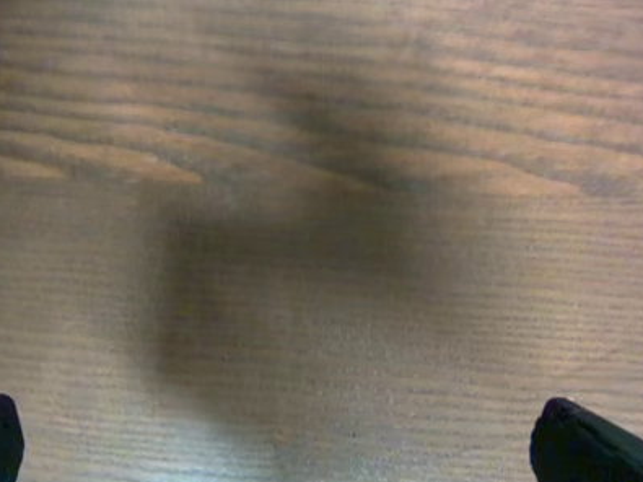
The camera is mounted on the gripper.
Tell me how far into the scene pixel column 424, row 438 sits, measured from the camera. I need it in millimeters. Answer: About 203 mm.
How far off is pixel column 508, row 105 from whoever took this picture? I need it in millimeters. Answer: About 242 mm.
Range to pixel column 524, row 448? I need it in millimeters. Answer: About 205 mm.
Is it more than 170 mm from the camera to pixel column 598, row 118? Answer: Yes.
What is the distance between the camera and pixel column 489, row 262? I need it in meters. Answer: About 0.223 m.
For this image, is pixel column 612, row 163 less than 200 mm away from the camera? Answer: No.
